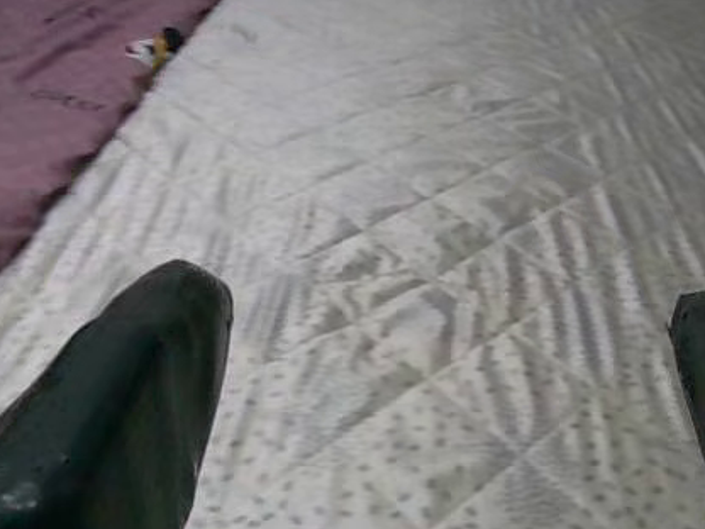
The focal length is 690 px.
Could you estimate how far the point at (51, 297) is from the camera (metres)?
0.614 m.
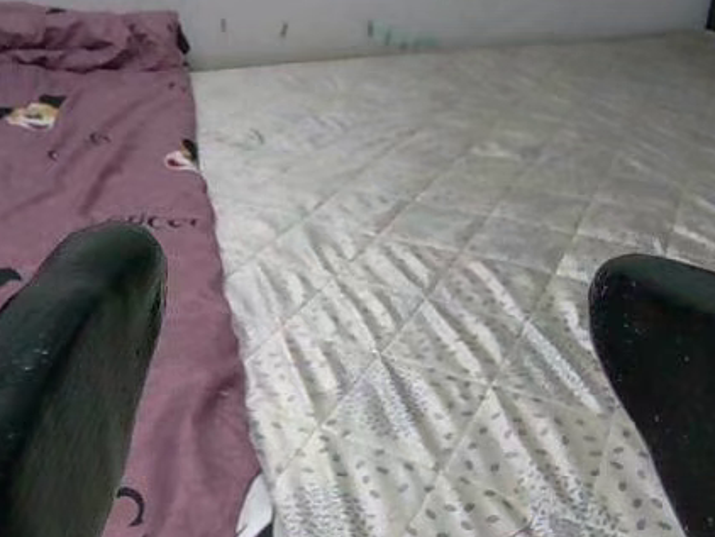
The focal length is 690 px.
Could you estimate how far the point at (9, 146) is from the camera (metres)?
0.868 m.
